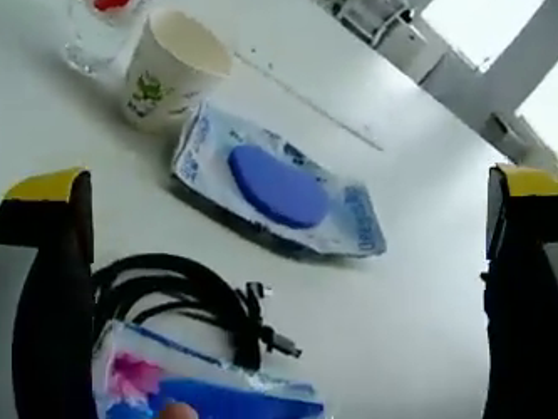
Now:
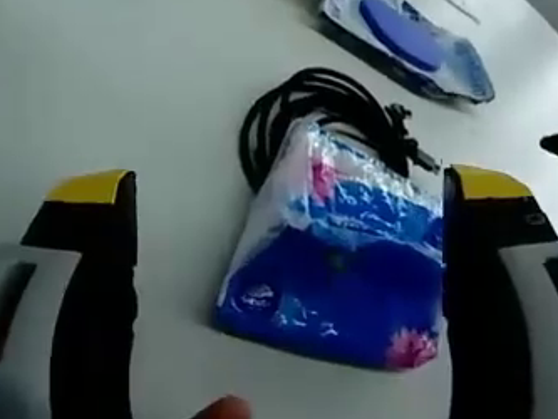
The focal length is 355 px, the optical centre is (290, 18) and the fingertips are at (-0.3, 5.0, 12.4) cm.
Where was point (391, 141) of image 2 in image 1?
[240, 327]
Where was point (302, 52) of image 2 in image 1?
[143, 221]
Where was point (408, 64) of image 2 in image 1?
[277, 227]
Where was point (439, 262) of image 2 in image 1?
out of view
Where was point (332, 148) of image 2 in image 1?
[156, 346]
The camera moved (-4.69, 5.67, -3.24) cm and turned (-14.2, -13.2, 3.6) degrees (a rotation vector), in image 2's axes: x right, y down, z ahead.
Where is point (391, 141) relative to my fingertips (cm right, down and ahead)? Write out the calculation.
Match in image 1: (240, 327)
Lens distortion: too large to triangulate
Depth ~ 22.0 cm
Right of the camera ~ 6.7 cm
Down from the camera ~ 8.2 cm
Offset = (right, down, depth) - fingertips = (6.7, 8.2, 22.0) - (-0.3, 5.0, 12.4) = (7.0, 3.2, 9.6) cm
Between the fingers? no
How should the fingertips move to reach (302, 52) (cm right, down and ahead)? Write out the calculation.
Match in image 1: (143, 221)
Lens distortion: too large to triangulate
Depth ~ 25.8 cm
Right of the camera = (x - centre x) * depth / focal length = (302 - 290) * 25.8 / 355 = 0.9 cm
Down from the camera = (y - centre y) * depth / focal length = (52 - 18) * 25.8 / 355 = 2.5 cm
Offset = (right, down, depth) - fingertips = (0.9, 2.5, 25.8) - (-0.3, 5.0, 12.4) = (1.2, -2.5, 13.4) cm
Between the fingers? no
